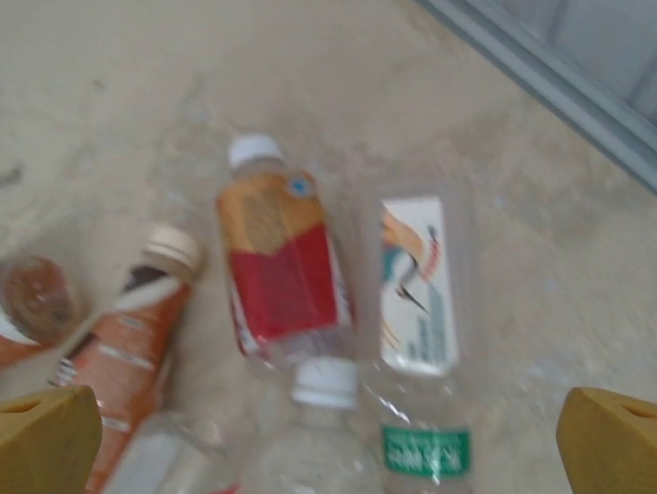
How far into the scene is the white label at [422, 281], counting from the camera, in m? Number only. 0.202
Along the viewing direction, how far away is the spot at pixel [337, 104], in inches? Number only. 12.2
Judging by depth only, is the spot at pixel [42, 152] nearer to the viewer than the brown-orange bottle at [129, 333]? nope
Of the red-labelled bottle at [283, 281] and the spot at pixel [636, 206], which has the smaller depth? red-labelled bottle at [283, 281]
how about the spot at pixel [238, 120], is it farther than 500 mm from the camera nope
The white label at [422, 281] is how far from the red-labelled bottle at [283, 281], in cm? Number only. 6.5
